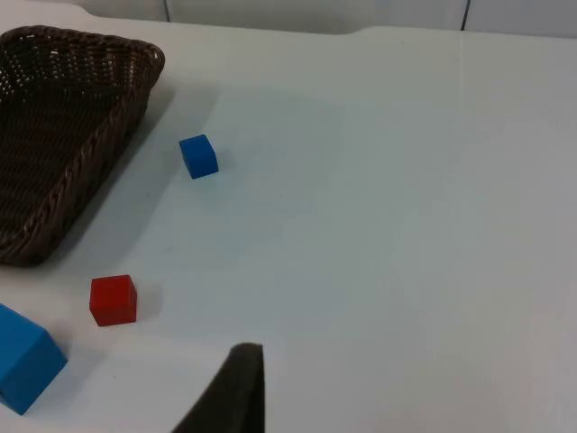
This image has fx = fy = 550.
Is it the surface at (68,15) or the small blue block at pixel (198,156) that's closer to the camera?

the small blue block at pixel (198,156)

Of the large blue block at pixel (26,359) and the basket at pixel (82,153), which has the smaller depth?

the large blue block

Can you tell if the red block at pixel (114,299) is more than 0.2 m away from the camera? Answer yes or no.

yes

Relative to the surface at (535,282), how far back does the surface at (494,163) sit?

0.094 m

